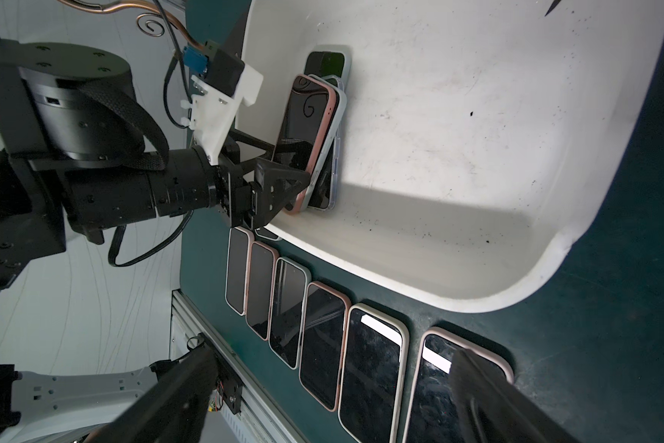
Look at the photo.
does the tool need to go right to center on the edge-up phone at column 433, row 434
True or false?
True

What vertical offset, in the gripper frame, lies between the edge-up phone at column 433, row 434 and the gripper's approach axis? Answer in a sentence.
In the end effector frame, the vertical misalignment between the approach axis and the edge-up phone at column 433, row 434 is 0.196 metres down.

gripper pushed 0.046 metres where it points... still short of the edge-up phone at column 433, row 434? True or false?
True

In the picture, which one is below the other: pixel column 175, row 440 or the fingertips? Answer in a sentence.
In the picture, pixel column 175, row 440 is below the fingertips.

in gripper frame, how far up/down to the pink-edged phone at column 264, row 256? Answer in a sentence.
In the gripper frame, the vertical correction needed to align with the pink-edged phone at column 264, row 256 is 0.153 metres down.

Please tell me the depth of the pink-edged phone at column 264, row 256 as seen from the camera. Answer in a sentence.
The pink-edged phone at column 264, row 256 sits 0.431 metres from the camera.

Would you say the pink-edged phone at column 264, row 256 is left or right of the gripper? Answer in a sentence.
Measured against the claw, the pink-edged phone at column 264, row 256 lies left.

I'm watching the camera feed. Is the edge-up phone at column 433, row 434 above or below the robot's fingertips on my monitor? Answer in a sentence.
In the image, the edge-up phone at column 433, row 434 is below the robot's fingertips.

